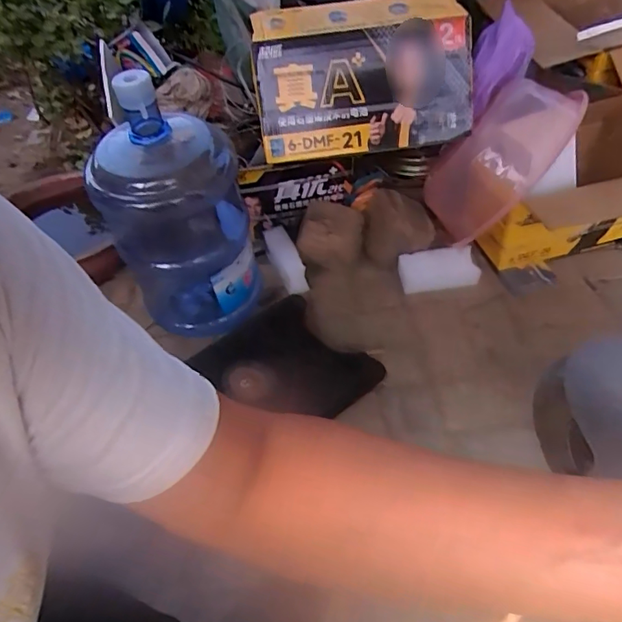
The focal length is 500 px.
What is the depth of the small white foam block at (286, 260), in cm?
112.2
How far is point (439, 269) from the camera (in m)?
1.06
